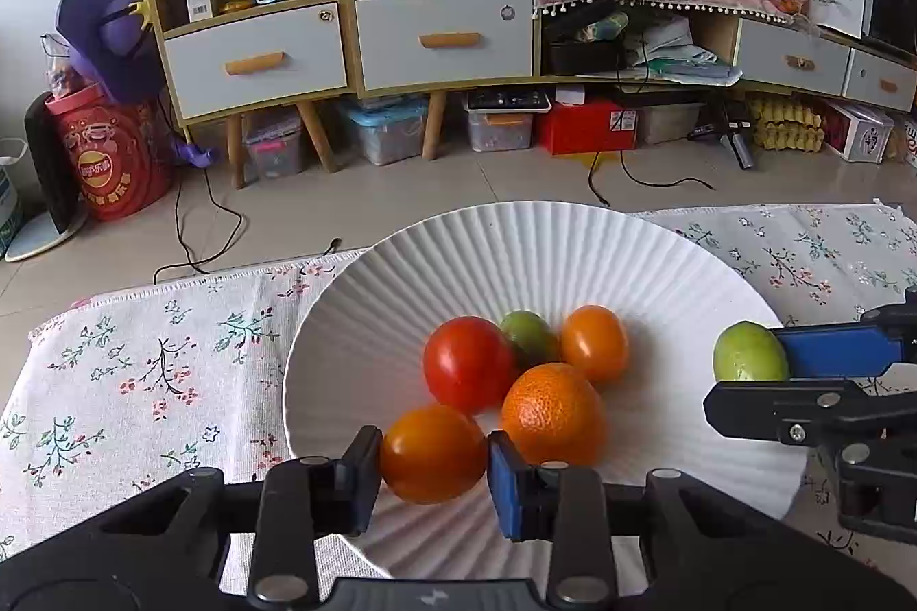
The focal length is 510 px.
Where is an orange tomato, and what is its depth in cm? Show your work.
Position in the image: (591, 340)
Edges: (566, 319), (625, 366)
Size in the image = sqrt((625 - 566)**2 + (366 - 319)**2) = 75 px
Actual size ~ 3.2 cm
Distance from the camera = focal length * actual size / size in the image = 510 * 3.2 / 75 = 21.8 cm
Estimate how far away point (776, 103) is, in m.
1.087
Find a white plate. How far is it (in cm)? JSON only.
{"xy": [492, 260], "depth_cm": 24.8}
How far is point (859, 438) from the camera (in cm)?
8.4
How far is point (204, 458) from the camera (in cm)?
20.5
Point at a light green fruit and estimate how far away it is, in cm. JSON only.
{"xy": [747, 350], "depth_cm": 13.7}
